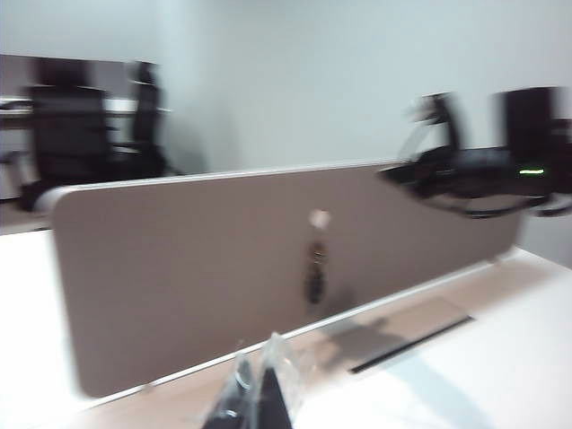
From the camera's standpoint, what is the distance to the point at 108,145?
8.621 feet

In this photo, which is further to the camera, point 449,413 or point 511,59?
point 511,59

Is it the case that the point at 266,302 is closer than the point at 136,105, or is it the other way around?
the point at 266,302

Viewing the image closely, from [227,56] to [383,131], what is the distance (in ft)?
4.997

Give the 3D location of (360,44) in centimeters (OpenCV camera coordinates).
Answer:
(31.9, -72.9, 174.8)

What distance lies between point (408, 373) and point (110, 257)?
53.5 cm

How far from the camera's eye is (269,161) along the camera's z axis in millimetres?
2555

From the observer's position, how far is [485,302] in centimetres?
96.5

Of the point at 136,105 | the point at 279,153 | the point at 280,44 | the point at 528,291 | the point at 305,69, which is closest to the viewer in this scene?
the point at 528,291

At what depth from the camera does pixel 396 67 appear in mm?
1599

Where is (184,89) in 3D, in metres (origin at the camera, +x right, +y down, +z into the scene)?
(-0.864, -1.068, 3.503)

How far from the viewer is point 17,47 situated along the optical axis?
10.699ft

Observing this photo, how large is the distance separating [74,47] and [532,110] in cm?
387.4

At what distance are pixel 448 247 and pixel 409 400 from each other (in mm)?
433

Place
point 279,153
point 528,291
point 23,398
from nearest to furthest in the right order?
point 23,398
point 528,291
point 279,153

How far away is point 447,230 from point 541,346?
30.1 centimetres

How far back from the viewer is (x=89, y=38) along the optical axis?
3.494m

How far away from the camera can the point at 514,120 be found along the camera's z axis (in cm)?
43.0

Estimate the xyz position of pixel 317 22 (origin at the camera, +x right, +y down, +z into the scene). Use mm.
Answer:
(151, -917, 1957)

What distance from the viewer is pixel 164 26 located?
362.4 cm

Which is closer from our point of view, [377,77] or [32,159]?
[377,77]

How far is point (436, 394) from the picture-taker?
26.93 inches

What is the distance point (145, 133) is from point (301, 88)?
59.06 inches
